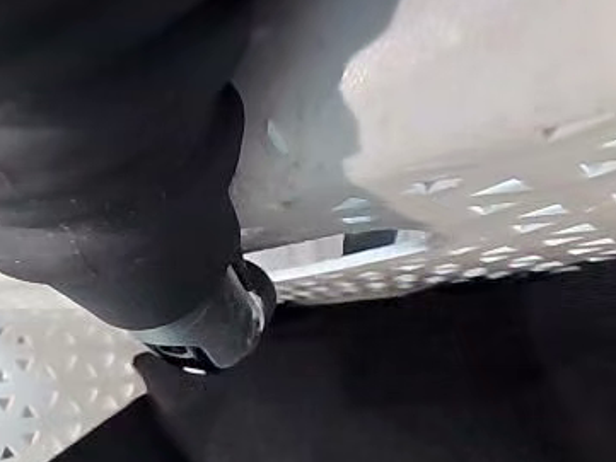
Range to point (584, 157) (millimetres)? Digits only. 83
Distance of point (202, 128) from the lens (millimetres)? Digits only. 63
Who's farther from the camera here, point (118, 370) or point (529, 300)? point (118, 370)
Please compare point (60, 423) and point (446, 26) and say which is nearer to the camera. point (446, 26)
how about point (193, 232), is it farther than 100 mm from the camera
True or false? False.
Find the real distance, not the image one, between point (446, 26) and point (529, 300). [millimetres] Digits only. 95
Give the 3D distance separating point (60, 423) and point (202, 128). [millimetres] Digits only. 170
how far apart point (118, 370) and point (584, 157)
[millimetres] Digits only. 179
